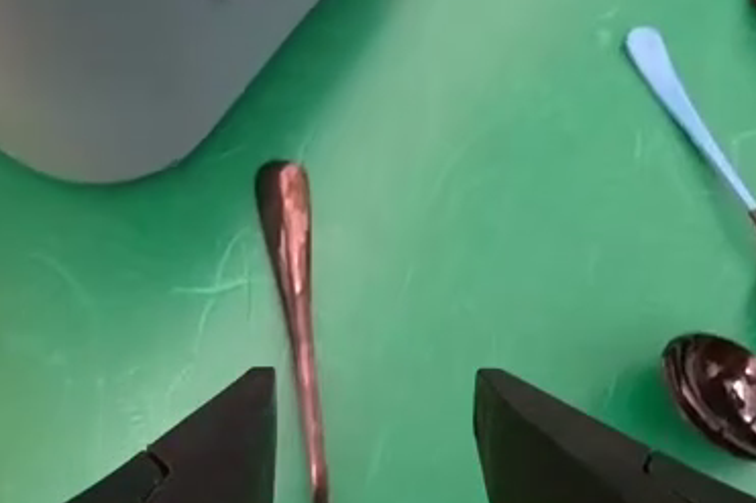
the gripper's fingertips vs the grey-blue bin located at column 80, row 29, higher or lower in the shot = Lower
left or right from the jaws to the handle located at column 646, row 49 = Right
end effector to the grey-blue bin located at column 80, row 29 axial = 5 cm
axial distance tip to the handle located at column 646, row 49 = 21 cm
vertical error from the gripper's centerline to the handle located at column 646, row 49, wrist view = Up 5 cm
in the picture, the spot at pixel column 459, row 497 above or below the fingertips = Below
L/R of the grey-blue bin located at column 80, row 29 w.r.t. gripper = Left
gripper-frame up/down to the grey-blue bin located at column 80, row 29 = Up 6 cm
